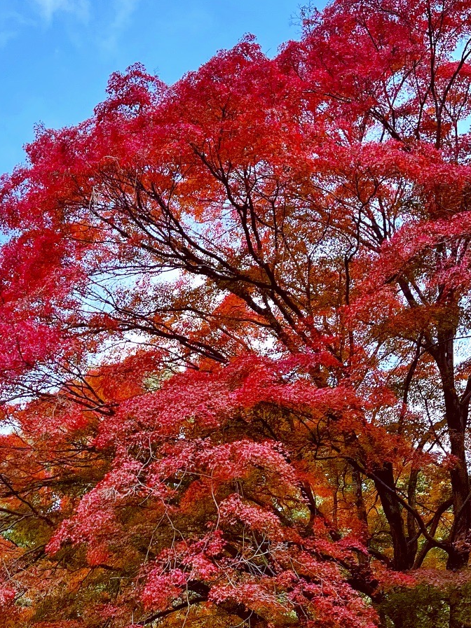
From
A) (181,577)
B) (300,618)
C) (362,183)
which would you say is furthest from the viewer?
(362,183)

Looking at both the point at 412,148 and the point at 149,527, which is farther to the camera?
the point at 412,148

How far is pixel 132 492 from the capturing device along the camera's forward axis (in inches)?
242

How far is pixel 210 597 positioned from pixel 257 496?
3.68 feet

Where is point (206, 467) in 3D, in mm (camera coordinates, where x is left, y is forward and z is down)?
(279, 6795, 1448)

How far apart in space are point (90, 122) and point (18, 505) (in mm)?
4666

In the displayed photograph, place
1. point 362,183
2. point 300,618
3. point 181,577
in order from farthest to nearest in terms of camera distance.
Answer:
point 362,183
point 300,618
point 181,577

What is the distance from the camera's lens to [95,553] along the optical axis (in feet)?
24.5

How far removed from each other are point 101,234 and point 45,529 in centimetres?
358

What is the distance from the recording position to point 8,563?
7696 millimetres

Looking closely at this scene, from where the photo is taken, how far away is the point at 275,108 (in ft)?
28.1

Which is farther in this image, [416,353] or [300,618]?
[416,353]

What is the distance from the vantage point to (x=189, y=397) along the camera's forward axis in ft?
22.6

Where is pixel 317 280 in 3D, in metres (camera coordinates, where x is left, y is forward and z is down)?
(-0.97, 9.35, -0.39)

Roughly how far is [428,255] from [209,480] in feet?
11.2

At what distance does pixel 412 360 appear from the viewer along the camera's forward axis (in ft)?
28.8

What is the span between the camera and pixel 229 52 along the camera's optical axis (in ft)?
28.0

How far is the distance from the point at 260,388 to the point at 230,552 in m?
1.93

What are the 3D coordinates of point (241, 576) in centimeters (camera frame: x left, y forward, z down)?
(-5, 657, 241)

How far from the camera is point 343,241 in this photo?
9.01 metres

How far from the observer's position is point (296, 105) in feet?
29.3

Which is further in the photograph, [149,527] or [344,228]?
[344,228]

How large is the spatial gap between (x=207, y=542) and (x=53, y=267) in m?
3.89
